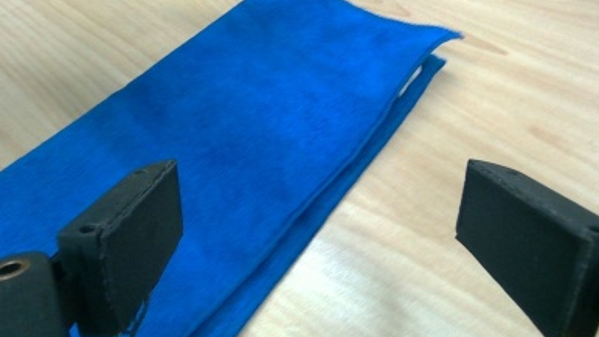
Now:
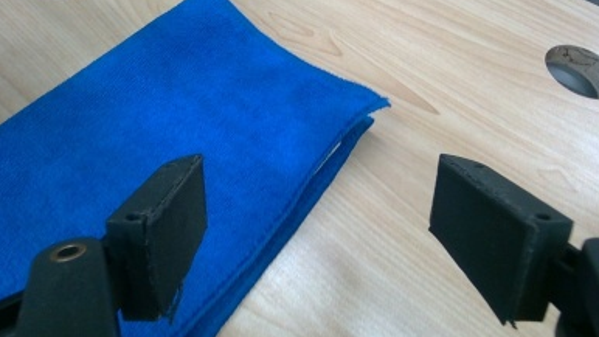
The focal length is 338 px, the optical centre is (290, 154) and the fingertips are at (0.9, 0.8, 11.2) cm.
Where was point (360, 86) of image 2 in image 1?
[433, 26]
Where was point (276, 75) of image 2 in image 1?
[356, 29]
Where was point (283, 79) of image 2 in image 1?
[362, 32]
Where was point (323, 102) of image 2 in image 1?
[400, 44]
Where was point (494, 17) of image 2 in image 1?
out of view
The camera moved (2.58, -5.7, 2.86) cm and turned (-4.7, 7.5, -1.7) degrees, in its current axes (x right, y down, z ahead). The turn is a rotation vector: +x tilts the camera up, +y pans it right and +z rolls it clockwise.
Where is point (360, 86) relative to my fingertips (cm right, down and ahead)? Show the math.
Match in image 1: (433, 26)
Lens distortion: small
Without the rotation = (433, 26) rotated by (4.7, -7.5, 1.7) degrees = (391, 4)
Shift in y = 4 - 86 = -82 px
Pixels from centre = 4 - 154 = -150 px
Depth = (focal length × move down - pixels from centre × move ahead) / shift = (338 × (-5.7) - (-150) × 2.86) / (-82) = (-1926.6 - (-429)) / (-82) = -1497.6 / (-82) = 18.3 cm
Right of the camera = (x - centre x) × depth / focal length = (360 - 290) × 18.3 / 338 = 3.8 cm
Down from the camera = (y - centre y) × depth / focal length = (86 - 154) × 18.3 / 338 = -3.7 cm
From the fingertips = (right, down, depth) - fingertips = (3.8, -3.7, 18.3) - (0.9, 0.8, 11.2) = (2.9, -4.5, 7.1) cm
Between the fingers? no
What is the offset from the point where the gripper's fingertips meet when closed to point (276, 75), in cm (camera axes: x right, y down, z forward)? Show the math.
Match in image 1: (356, 29)
Lens distortion: small
Without the rotation = (356, 29) rotated by (4.7, -7.5, 1.7) degrees = (317, 0)
Shift in y = 0 - 75 = -75 px
Pixels from centre = 0 - 154 = -154 px
Depth = (focal length × move down - pixels from centre × move ahead) / shift = (338 × (-5.7) - (-154) × 2.86) / (-75) = (-1926.6 - (-440.44)) / (-75) = -1486.16 / (-75) = 19.8 cm
Right of the camera = (x - centre x) × depth / focal length = (276 - 290) × 19.8 / 338 = -0.8 cm
Down from the camera = (y - centre y) × depth / focal length = (75 - 154) × 19.8 / 338 = -4.6 cm
From the fingertips = (right, down, depth) - fingertips = (-0.8, -4.6, 19.8) - (0.9, 0.8, 11.2) = (-1.7, -5.4, 8.6) cm
Between the fingers? no
